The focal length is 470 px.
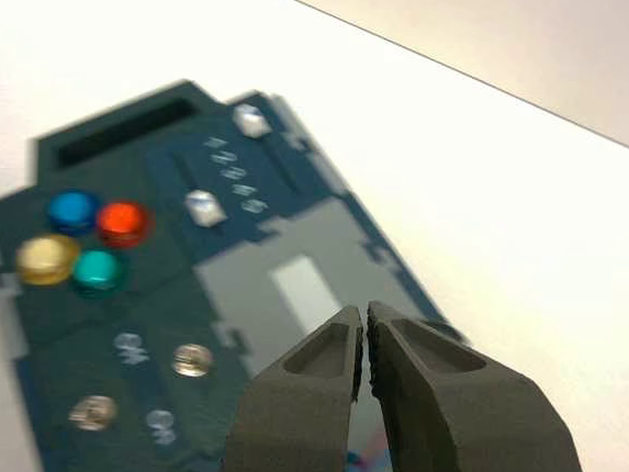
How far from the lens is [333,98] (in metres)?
0.460

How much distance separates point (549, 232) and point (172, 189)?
303 millimetres

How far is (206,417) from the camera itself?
243mm

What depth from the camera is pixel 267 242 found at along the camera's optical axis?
0.290 m

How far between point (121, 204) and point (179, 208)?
3.4 centimetres

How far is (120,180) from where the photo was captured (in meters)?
0.312

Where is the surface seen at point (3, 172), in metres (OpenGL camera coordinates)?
(-0.276, 0.056, -0.428)

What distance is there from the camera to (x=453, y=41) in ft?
1.478

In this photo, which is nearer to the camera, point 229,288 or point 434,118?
point 229,288

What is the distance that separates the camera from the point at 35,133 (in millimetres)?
448

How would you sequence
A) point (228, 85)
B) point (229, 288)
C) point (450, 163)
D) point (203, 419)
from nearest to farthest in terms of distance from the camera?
point (203, 419)
point (229, 288)
point (450, 163)
point (228, 85)

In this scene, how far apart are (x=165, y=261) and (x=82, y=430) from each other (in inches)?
3.87

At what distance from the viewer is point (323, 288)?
0.903ft

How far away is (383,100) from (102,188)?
0.898 ft

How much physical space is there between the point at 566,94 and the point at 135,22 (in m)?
0.453

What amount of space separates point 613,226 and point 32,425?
43.9 cm

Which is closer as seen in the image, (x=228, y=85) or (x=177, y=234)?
(x=177, y=234)

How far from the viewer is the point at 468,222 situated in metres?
0.392

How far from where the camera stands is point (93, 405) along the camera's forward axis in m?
0.248

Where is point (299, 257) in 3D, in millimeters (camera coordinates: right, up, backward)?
(-9, -13, -284)

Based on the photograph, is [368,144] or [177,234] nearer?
[177,234]

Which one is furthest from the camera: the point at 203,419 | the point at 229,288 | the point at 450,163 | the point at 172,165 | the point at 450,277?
the point at 450,163

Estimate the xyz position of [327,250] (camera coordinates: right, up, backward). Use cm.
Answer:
(0.8, -0.9, -28.6)
